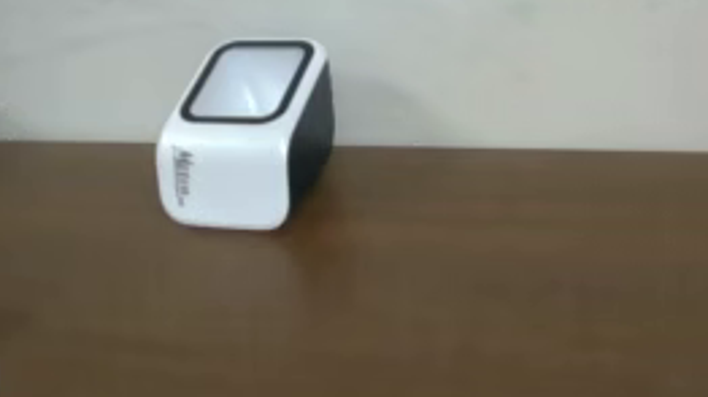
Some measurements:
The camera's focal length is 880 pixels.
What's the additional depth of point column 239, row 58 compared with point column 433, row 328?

0.165 m

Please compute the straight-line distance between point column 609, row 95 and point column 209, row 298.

0.304 m

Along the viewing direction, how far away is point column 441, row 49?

0.619 m

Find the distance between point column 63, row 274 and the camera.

0.534 m

